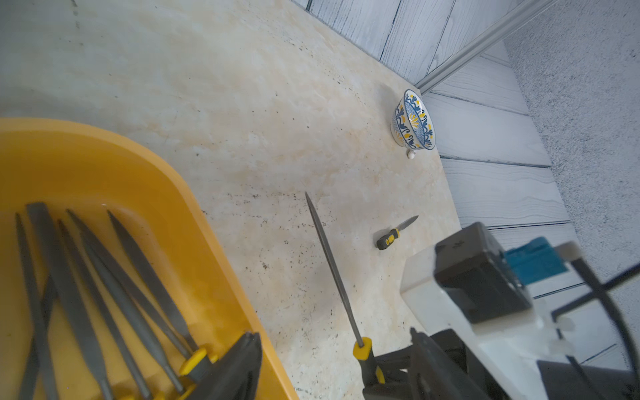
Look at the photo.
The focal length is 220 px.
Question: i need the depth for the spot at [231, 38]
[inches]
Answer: 10.5

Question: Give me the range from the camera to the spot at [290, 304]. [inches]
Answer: 8.8

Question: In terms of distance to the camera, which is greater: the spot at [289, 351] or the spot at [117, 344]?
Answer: spot at [289, 351]

